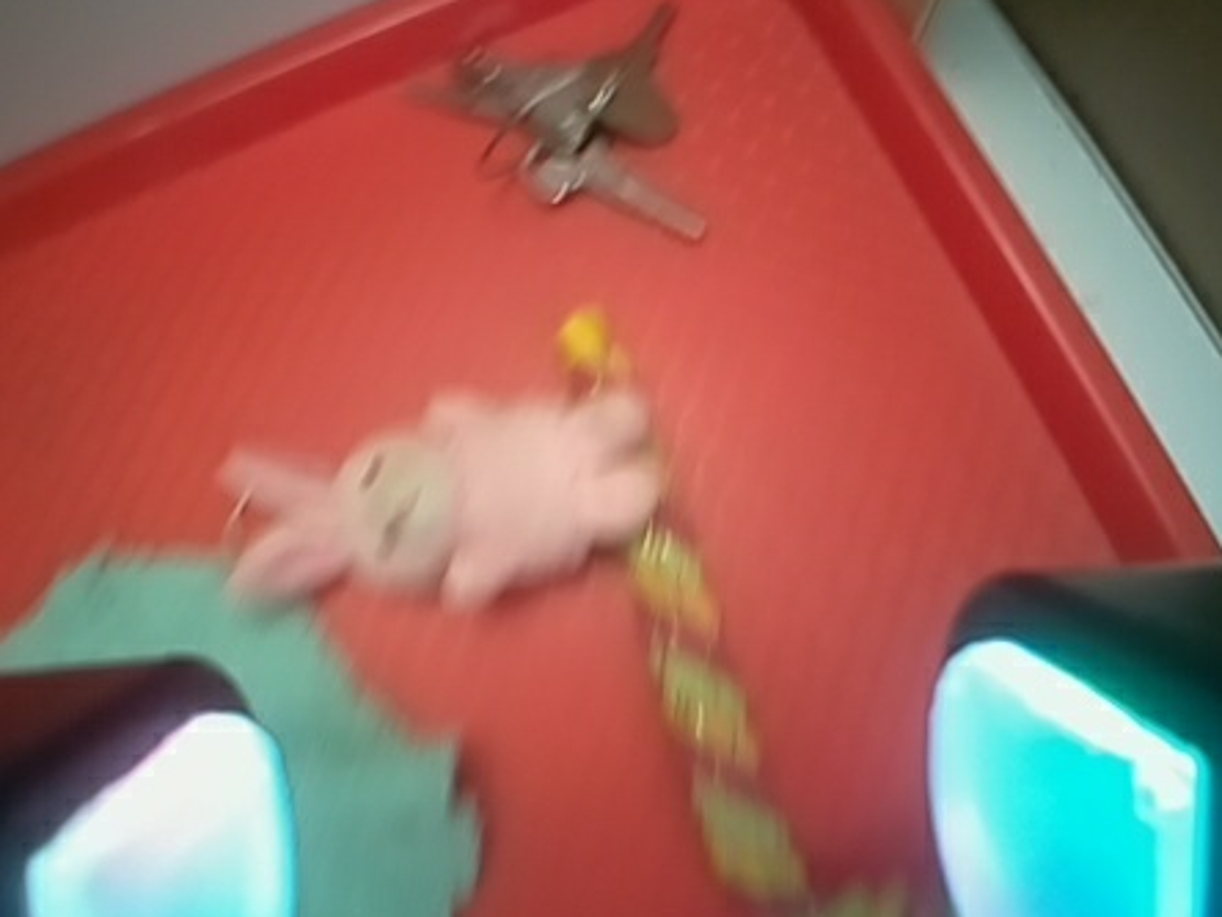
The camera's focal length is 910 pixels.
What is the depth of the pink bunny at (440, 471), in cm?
21.9
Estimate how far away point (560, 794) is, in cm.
21.7
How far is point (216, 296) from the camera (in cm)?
25.8
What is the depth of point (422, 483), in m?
0.203
